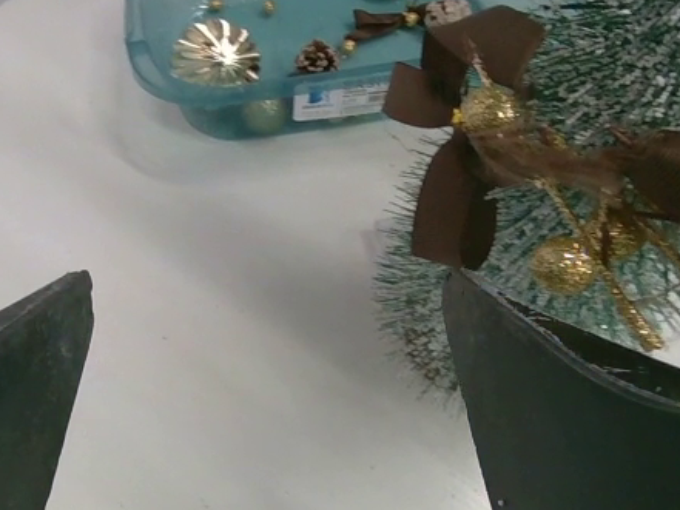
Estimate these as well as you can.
For the shortest reach from an image edge to the gold ribbed ball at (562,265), should the arm enter from the right or left edge? right
Poking the gold ribbed ball so it moves away from the image's vertical centre line: left or right side? left
If two balls were rolled at equal speed straight from the camera, one to the gold ribbed ball and one to the pinecone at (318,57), which object would be hit later, the pinecone or the gold ribbed ball? the pinecone
